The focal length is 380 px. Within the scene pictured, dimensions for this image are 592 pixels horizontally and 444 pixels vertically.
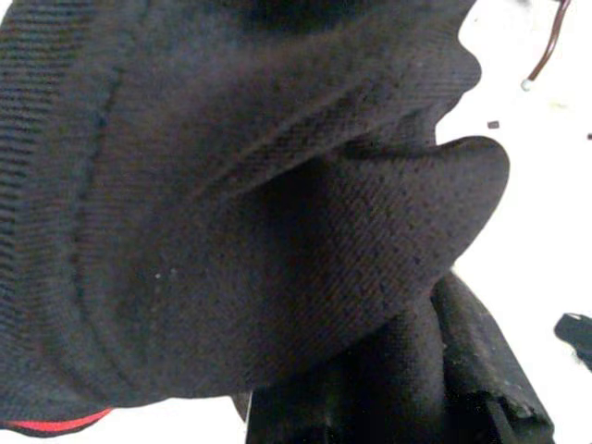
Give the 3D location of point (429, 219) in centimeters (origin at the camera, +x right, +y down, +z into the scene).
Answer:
(2.0, 0.0, 5.5)

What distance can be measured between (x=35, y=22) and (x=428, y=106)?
6.2 centimetres

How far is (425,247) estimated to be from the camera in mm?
55

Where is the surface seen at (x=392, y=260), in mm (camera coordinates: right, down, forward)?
(14, 6, 54)

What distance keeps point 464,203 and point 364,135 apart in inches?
0.74

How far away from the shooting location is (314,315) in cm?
5.5

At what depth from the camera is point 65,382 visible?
0.198ft

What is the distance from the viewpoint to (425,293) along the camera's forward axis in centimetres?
5.7

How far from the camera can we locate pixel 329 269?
0.178 feet

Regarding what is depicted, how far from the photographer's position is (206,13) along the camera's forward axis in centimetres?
5.5

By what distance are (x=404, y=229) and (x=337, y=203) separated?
11mm

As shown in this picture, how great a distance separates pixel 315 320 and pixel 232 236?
0.058ft

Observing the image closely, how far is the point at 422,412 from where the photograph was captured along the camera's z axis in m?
0.053

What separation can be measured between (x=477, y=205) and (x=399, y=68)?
0.080ft

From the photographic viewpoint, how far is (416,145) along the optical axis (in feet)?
0.186

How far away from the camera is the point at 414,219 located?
0.179 feet

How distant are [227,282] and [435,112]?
0.138ft

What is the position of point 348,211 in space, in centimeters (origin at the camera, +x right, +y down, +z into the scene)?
(0.8, -0.1, 5.4)
